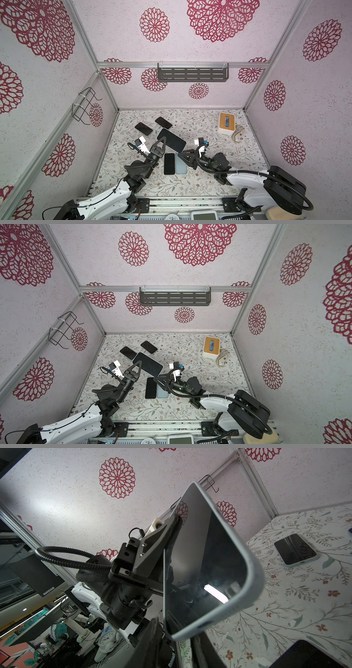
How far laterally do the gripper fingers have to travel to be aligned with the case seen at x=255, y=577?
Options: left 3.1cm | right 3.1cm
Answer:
right 3.1cm
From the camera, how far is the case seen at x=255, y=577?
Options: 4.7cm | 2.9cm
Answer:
4.7cm
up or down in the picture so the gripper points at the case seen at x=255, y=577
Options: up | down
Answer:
up
